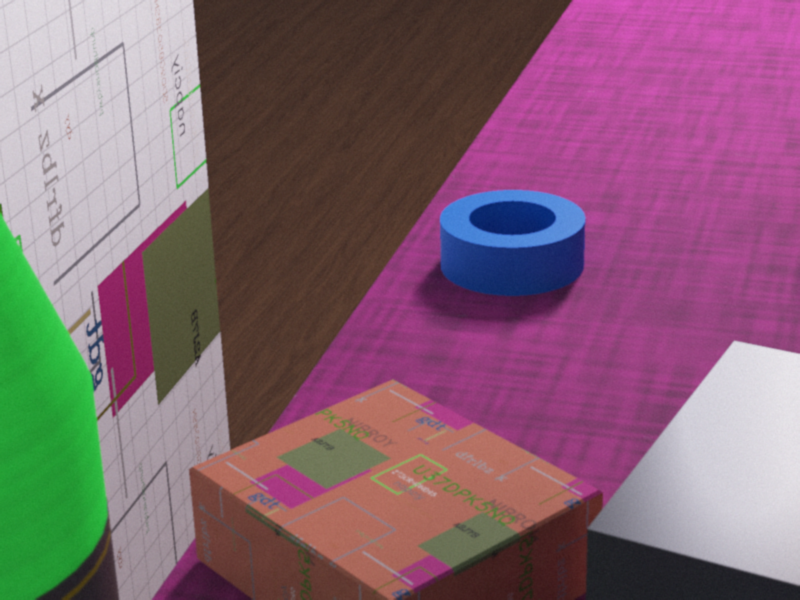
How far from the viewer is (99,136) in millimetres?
1153

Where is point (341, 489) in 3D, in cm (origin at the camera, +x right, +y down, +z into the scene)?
(-1.5, 4.9, 44.3)

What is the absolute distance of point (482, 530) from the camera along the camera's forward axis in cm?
42.5

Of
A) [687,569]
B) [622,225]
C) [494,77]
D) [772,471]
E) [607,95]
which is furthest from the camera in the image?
[494,77]

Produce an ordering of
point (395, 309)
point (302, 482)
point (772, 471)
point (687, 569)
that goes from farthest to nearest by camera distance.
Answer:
1. point (395, 309)
2. point (302, 482)
3. point (772, 471)
4. point (687, 569)

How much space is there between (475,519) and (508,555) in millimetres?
13

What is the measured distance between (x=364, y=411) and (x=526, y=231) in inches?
7.29

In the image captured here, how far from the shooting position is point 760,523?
330mm

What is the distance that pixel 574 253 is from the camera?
0.617 m

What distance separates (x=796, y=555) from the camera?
1.050ft

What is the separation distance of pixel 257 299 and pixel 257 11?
1576mm

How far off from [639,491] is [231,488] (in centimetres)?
13.9

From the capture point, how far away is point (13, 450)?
0.250m

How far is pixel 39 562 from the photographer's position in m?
0.258

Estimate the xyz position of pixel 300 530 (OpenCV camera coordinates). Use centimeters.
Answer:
(-2.5, 5.7, 42.7)

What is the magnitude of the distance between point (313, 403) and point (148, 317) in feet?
2.402

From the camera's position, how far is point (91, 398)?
0.269 m

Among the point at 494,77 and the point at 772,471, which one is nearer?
the point at 772,471

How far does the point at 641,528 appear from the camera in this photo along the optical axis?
1.082ft

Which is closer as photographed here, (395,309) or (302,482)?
(302,482)

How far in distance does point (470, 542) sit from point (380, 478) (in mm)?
38

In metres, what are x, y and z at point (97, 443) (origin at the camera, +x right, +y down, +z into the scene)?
(-0.048, 0.023, 0.273)

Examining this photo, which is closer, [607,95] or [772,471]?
[772,471]
